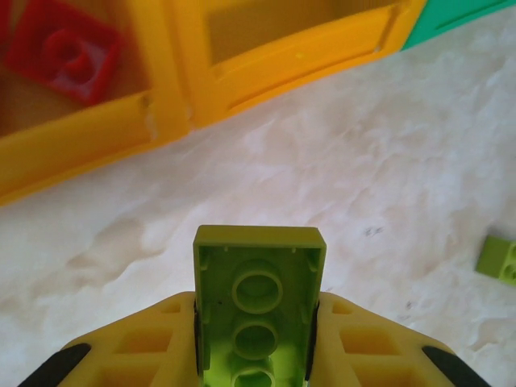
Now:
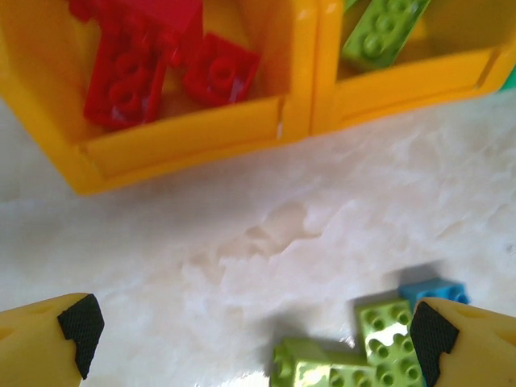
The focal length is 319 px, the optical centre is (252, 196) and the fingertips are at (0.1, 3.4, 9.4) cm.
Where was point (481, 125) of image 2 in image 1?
[345, 104]
